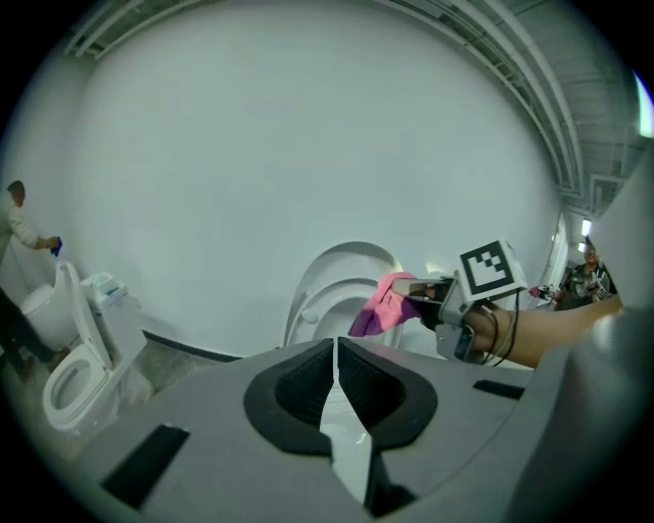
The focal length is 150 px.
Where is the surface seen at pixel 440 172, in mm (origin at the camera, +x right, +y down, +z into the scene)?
(604, -500, 698)

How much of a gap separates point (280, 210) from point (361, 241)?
41.9cm

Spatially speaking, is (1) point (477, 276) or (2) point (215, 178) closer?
(1) point (477, 276)

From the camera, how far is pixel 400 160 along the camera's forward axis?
652mm

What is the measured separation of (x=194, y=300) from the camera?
0.700m

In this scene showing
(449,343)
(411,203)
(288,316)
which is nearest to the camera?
(449,343)

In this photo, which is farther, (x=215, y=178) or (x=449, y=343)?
(x=215, y=178)

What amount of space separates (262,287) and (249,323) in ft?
0.841

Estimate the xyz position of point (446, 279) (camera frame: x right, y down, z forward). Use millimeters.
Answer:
(147, 24, 176)

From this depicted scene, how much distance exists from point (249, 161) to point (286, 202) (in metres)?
0.250

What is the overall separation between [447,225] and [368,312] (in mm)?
865

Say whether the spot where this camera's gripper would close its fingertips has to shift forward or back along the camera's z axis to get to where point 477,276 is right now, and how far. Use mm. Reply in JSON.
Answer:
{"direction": "forward", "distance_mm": 24}

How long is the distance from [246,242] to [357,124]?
2.469 ft

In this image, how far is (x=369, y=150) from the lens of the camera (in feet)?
2.033

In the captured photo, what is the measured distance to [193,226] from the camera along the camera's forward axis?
23.37 inches

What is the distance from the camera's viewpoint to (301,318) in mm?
385

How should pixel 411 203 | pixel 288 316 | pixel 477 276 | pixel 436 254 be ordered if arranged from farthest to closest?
pixel 436 254, pixel 411 203, pixel 288 316, pixel 477 276

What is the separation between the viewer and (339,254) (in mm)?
434

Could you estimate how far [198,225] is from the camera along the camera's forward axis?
0.598 m

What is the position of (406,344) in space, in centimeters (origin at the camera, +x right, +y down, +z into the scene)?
(50.5, 58.3, 94.2)

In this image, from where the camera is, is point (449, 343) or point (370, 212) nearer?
point (449, 343)

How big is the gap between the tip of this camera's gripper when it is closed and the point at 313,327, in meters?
0.316

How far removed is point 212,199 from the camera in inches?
22.71

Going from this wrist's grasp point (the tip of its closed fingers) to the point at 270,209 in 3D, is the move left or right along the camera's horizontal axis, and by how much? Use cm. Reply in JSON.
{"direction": "left", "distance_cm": 28.6}

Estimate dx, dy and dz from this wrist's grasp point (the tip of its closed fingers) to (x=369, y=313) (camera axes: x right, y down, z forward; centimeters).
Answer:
(6.0, 4.6, 17.1)

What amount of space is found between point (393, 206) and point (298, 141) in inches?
21.11

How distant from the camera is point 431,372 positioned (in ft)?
0.184
